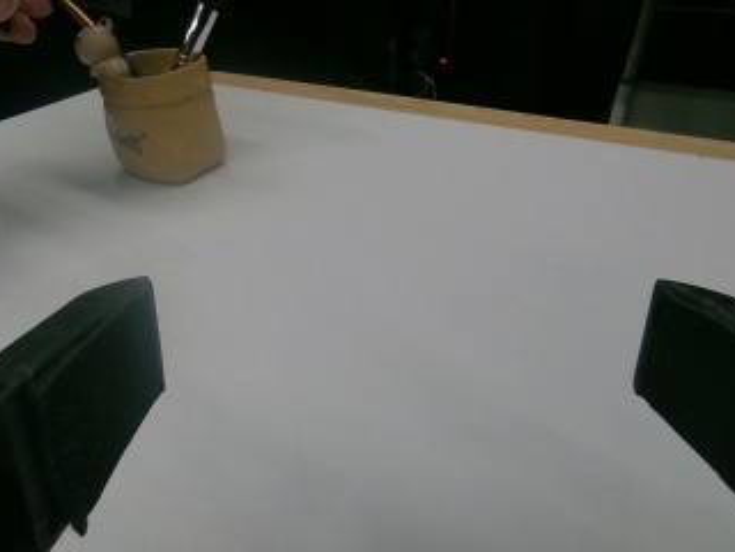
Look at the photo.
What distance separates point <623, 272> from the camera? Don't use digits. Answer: twenty-five centimetres
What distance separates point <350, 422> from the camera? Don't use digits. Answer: nineteen centimetres
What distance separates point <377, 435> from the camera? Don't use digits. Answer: eighteen centimetres
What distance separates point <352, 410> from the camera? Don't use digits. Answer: nineteen centimetres
